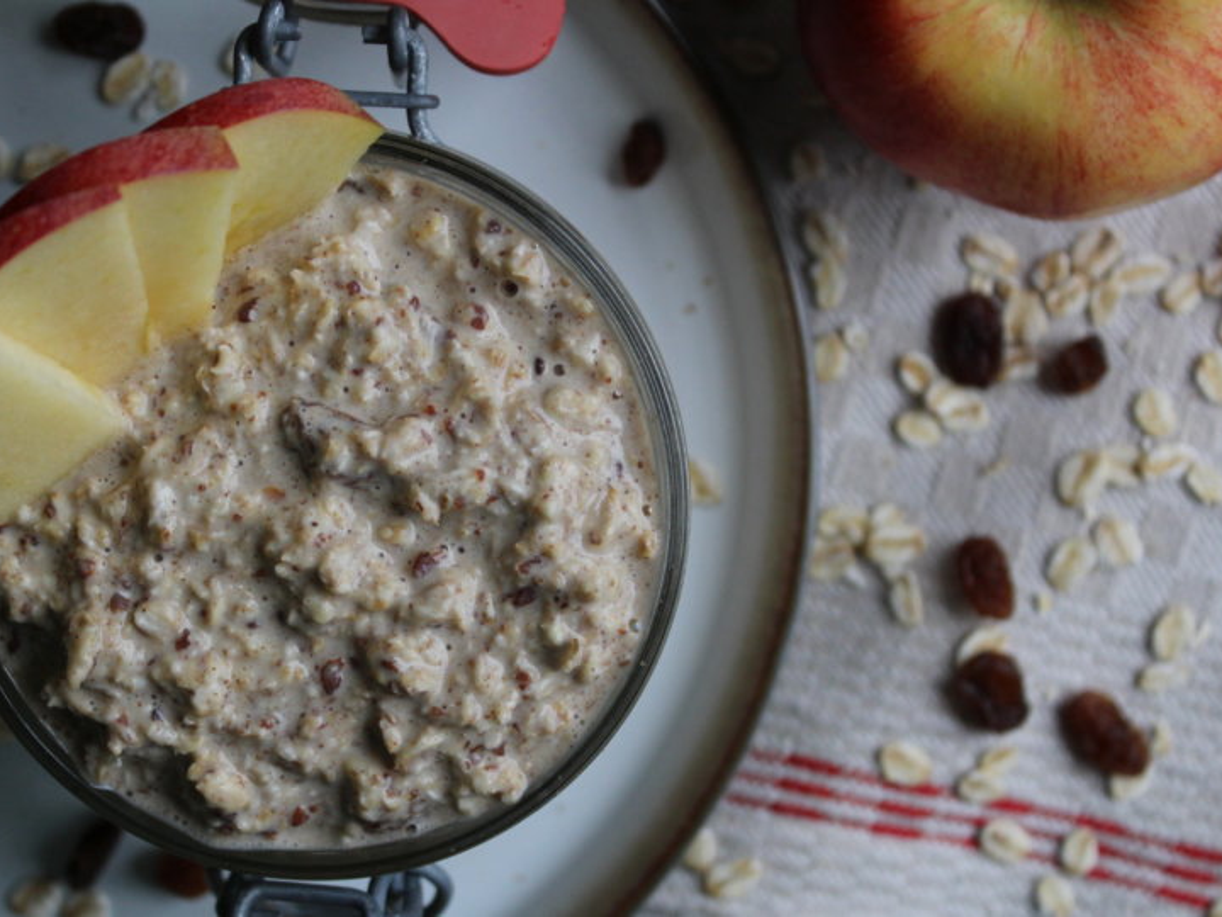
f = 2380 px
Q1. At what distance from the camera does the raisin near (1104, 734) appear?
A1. 36.6 centimeters.

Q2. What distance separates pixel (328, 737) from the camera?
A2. 28.5 centimeters.

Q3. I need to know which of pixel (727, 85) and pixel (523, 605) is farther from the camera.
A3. Pixel (727, 85).

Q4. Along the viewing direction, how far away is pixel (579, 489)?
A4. 28.4 centimeters.

